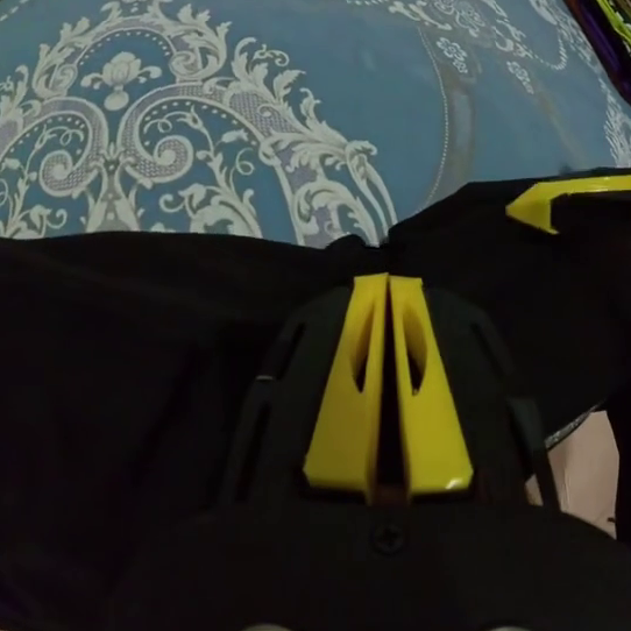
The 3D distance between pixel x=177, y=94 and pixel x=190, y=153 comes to 8 cm.
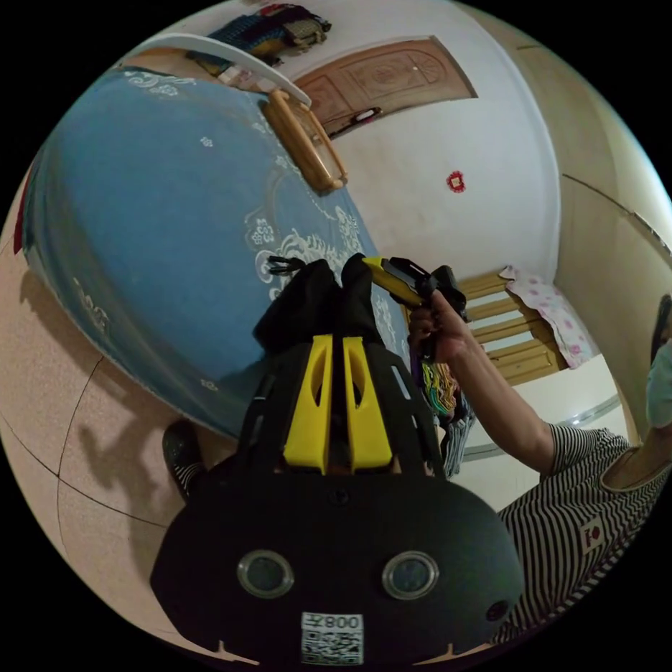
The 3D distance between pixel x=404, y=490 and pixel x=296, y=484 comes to 3 cm.
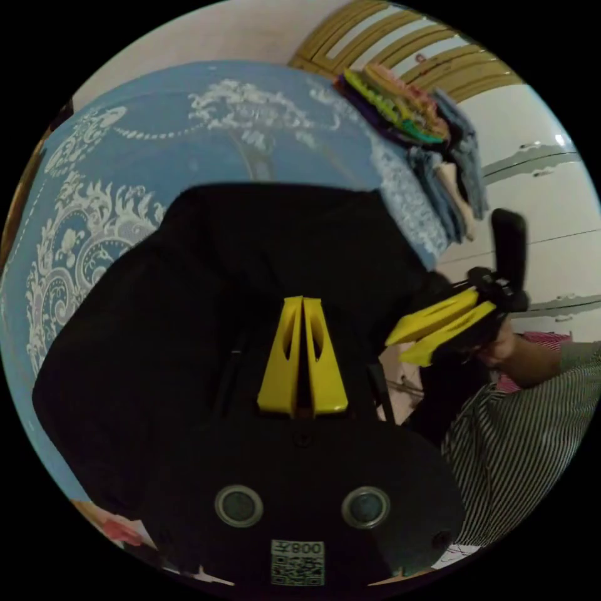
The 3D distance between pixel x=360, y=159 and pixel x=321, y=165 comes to 21 cm.
